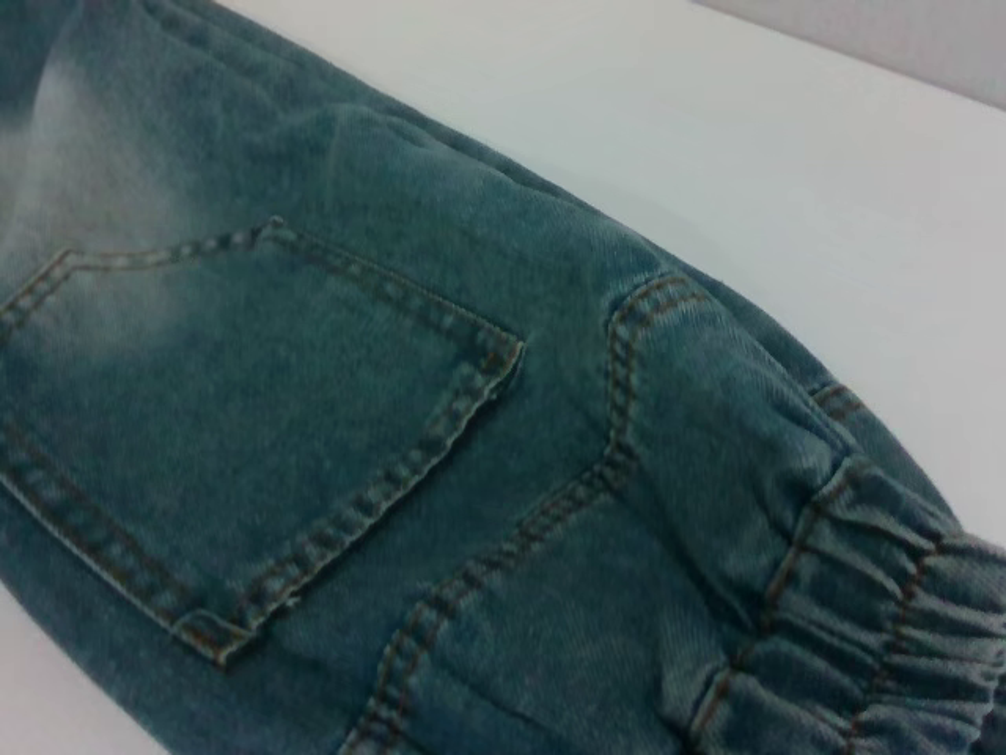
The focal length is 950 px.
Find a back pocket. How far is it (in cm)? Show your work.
Pixel: (222, 405)
Edge pixels: (63, 542), (349, 255)
Size in the image = √((349 - 63)² + (542 - 255)²) = 405 px
Actual size ≈ 11.5 cm
Distance from the camera = focal length · actual size / size in the image = 950 · 11.5 / 405 = 27.0 cm
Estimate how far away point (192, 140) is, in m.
0.319
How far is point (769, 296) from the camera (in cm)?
28.0
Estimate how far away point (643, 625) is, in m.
0.234
